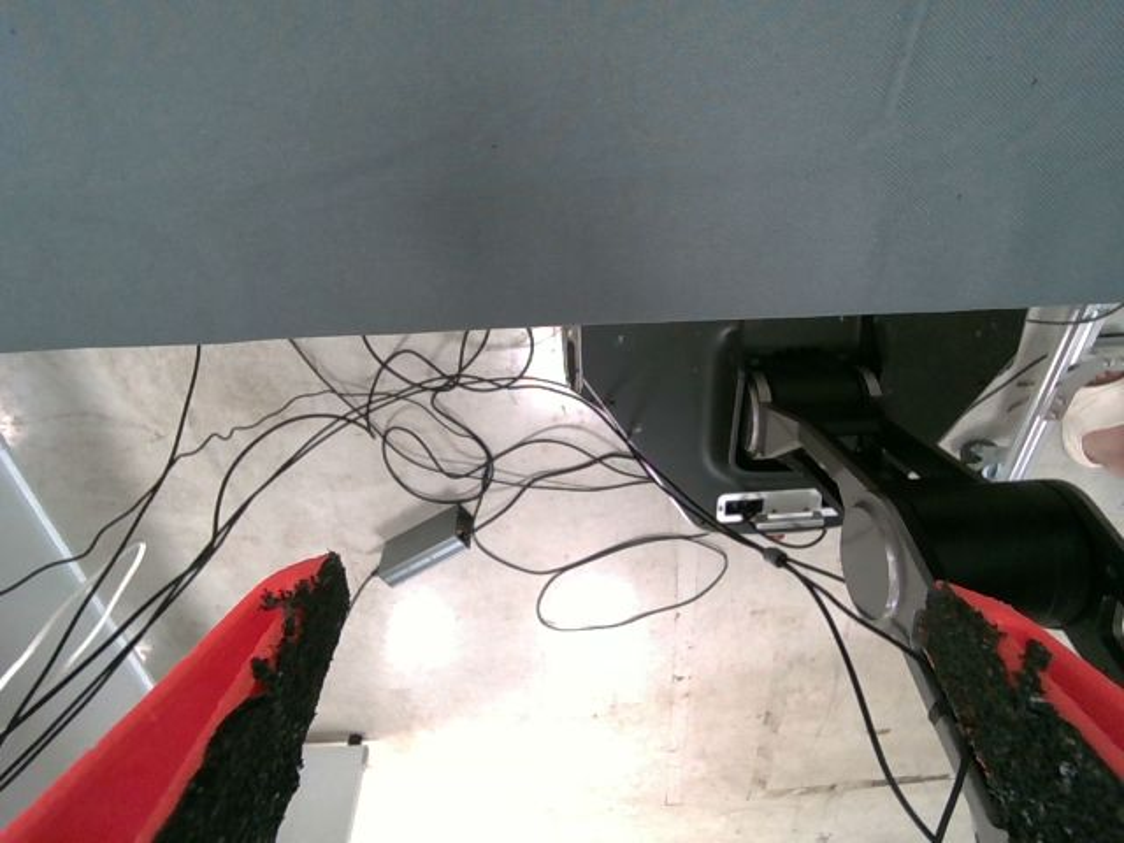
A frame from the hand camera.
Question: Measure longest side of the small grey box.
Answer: Approx. 0.21 meters.

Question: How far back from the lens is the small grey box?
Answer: Approx. 1.37 meters.

